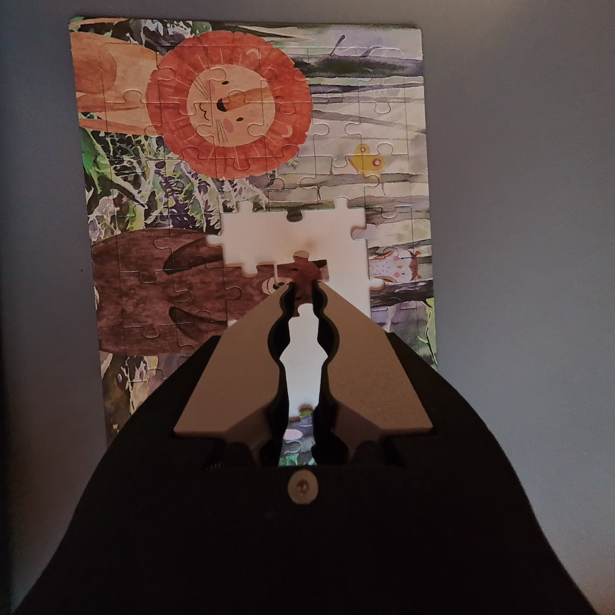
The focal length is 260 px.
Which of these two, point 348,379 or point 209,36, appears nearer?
point 348,379

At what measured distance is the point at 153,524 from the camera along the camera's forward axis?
4.5 cm

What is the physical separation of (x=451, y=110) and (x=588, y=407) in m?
0.23

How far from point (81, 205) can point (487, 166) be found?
0.26m

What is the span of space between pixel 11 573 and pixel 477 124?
41.3 cm

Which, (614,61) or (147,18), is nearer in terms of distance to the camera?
(147,18)

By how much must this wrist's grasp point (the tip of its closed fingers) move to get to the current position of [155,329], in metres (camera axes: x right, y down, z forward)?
(-0.093, 0.027, 0.008)

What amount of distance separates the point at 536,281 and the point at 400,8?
20.3 centimetres

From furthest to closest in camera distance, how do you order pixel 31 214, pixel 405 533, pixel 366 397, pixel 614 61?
pixel 614 61, pixel 31 214, pixel 366 397, pixel 405 533

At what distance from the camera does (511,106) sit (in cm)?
17.6

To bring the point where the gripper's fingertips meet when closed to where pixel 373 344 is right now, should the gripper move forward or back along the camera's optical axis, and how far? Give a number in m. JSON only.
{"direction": "back", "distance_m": 0.062}

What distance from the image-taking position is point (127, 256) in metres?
0.16

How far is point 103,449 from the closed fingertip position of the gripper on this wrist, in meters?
0.16

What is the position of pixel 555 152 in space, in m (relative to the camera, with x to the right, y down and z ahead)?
(0.173, -0.108, 0.180)

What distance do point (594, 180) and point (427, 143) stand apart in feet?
0.41

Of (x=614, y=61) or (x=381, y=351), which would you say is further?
(x=614, y=61)

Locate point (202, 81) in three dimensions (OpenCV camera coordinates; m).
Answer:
(-0.065, -0.140, 0.160)

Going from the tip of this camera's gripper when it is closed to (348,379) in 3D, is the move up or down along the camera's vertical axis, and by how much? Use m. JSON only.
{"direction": "down", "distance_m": 0.035}

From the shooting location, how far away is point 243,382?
7.7cm

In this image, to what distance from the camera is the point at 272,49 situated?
16.3 cm

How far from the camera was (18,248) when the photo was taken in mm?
154

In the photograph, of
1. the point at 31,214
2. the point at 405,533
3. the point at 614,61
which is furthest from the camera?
the point at 614,61

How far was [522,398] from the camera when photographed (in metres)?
0.18

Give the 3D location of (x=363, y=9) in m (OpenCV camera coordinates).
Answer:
(0.036, -0.193, 0.167)

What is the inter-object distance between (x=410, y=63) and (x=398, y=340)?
19.3cm

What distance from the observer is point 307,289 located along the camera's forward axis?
0.17 m

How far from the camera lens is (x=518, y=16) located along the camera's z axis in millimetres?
175
